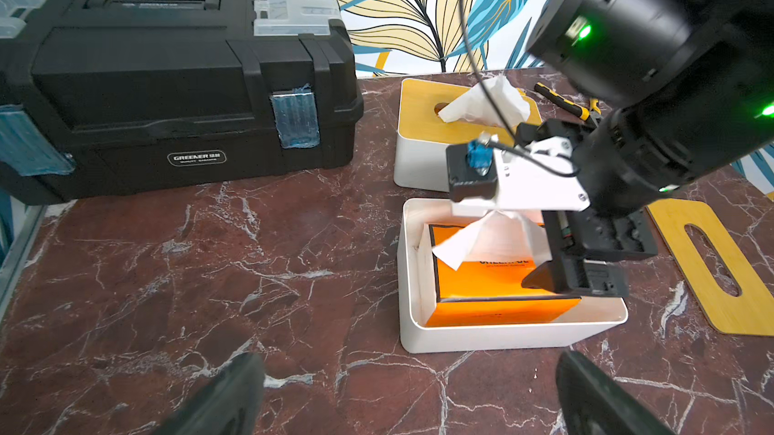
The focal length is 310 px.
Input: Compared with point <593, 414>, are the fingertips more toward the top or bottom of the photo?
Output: Top.
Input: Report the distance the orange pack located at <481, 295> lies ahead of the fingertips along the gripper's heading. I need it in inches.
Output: Roughly 5.9 in.
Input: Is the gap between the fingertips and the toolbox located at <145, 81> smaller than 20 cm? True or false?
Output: False.
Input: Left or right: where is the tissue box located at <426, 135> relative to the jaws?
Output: Right.
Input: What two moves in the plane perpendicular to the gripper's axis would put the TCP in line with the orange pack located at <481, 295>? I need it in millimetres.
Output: Right 67 mm; down 122 mm.
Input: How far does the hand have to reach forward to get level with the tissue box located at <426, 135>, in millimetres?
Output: Roughly 324 mm.
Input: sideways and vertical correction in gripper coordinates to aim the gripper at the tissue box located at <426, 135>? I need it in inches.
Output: Right 0.9 in; down 1.3 in.
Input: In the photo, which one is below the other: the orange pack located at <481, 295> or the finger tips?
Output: The finger tips.
